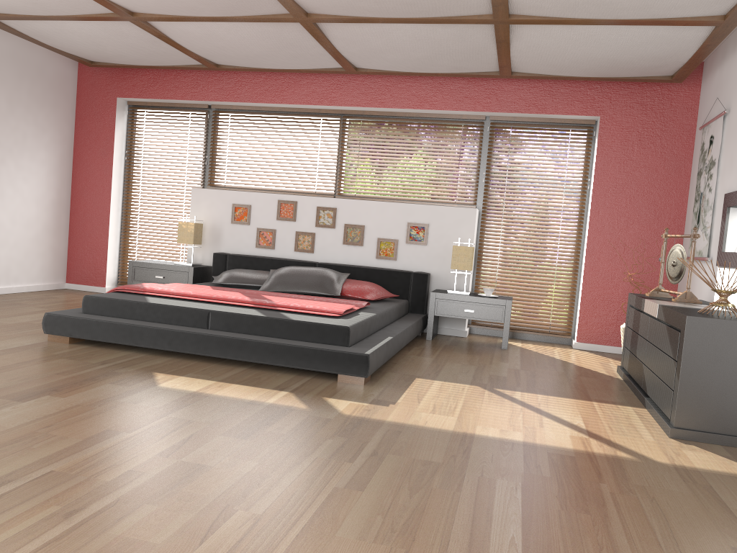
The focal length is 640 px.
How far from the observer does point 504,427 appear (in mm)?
3072

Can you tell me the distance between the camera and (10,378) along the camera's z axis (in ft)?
10.5

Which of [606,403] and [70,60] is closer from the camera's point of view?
[606,403]

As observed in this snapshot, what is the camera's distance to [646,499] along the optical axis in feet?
7.56

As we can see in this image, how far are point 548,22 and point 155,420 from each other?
3.44 m

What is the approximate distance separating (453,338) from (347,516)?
3.99 m

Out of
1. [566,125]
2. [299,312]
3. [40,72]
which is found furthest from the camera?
[40,72]

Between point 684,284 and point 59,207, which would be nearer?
point 684,284

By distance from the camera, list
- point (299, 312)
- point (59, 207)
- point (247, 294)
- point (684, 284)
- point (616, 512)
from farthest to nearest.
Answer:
point (59, 207) > point (684, 284) > point (247, 294) > point (299, 312) > point (616, 512)

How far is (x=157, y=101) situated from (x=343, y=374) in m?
4.49

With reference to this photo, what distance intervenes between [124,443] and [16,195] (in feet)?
15.7

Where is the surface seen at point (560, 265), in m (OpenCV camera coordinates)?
(1.81, -0.11, 6.01)

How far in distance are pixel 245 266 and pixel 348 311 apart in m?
2.16

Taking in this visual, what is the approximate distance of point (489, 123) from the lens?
6131mm

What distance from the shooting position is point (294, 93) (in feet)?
20.8

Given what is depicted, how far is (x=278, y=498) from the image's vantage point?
80.3 inches

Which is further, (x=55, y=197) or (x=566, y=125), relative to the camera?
(x=55, y=197)

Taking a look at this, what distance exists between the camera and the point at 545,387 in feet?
13.3

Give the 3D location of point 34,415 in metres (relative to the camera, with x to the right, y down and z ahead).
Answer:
(-1.39, 0.58, 2.66)

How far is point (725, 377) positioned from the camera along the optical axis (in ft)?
10.1

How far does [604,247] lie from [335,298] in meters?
2.54

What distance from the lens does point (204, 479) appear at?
2.14 meters

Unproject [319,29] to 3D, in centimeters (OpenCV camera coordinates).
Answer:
(-37, -186, 481)
